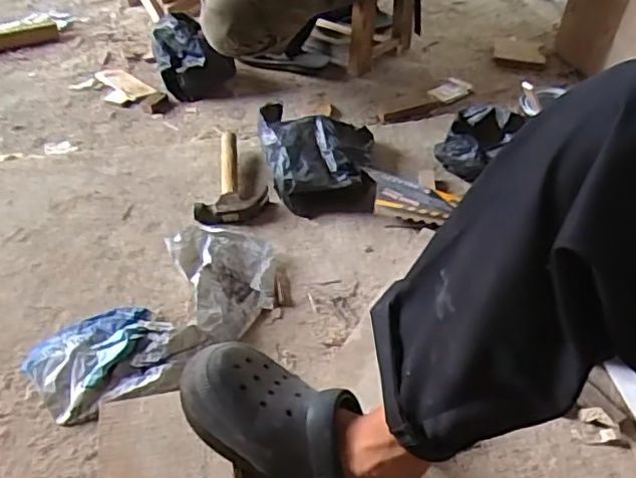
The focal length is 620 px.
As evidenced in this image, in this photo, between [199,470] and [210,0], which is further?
[210,0]

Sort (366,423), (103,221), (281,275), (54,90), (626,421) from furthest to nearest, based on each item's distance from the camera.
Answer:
1. (54,90)
2. (103,221)
3. (281,275)
4. (626,421)
5. (366,423)

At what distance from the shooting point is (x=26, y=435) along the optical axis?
0.745m

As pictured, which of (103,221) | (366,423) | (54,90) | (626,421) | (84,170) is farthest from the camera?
(54,90)

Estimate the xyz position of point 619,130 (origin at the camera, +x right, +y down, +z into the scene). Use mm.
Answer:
(160, -58, 330)

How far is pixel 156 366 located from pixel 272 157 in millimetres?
423

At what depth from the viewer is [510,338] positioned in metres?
0.435

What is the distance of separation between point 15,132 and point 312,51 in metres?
0.695

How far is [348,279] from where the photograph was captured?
932mm

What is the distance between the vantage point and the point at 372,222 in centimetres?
102.6

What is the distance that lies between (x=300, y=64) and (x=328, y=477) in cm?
109.1

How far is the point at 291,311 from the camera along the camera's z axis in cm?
88.9

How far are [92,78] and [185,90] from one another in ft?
0.797

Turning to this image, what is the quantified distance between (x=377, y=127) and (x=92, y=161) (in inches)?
21.80

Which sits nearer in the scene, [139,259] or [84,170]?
[139,259]

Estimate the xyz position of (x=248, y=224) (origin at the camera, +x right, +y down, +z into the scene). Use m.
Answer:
(-0.113, -0.024, 1.008)

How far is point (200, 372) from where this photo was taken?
24.20 inches

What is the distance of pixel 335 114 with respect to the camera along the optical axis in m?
1.338

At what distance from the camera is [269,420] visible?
60.1cm

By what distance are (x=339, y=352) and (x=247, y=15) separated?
2.036ft

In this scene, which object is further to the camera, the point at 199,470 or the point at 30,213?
the point at 30,213

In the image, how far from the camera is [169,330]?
2.608 feet

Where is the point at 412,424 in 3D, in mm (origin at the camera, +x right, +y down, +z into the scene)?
(81, 159, 532)
